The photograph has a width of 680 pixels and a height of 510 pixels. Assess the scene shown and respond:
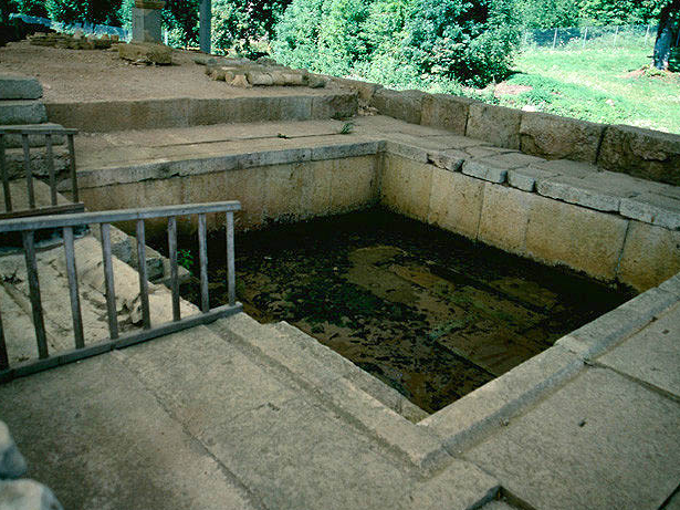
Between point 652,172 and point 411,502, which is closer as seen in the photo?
point 411,502

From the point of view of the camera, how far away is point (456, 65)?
19945 mm

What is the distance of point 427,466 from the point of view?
2.05 metres

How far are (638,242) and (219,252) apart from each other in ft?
15.3

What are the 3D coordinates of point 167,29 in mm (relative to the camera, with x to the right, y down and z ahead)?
(-9188, -12058, 28861)

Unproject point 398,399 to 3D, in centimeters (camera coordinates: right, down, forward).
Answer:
(32, 80, 290)

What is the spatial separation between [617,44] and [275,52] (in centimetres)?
2514

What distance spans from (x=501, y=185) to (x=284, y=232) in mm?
2812

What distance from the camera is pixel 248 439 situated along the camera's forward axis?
2.16 metres

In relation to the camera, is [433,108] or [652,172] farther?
[433,108]

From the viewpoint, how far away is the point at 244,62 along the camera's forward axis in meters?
11.0

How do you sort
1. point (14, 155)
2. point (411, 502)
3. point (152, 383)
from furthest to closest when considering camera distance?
point (14, 155) > point (152, 383) > point (411, 502)

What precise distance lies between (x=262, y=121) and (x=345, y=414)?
20.7ft

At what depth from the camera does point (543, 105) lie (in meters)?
20.2

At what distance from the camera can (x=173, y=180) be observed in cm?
580

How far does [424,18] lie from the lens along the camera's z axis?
19.4m

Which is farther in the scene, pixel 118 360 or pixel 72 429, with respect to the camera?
pixel 118 360

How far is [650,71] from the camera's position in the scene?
25.7m

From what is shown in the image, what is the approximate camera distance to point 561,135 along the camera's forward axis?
22.6 feet

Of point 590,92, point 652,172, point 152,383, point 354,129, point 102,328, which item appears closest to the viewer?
point 152,383

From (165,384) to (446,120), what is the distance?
695cm

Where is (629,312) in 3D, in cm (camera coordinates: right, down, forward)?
(187, 37, 333)

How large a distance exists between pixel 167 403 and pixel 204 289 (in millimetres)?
860
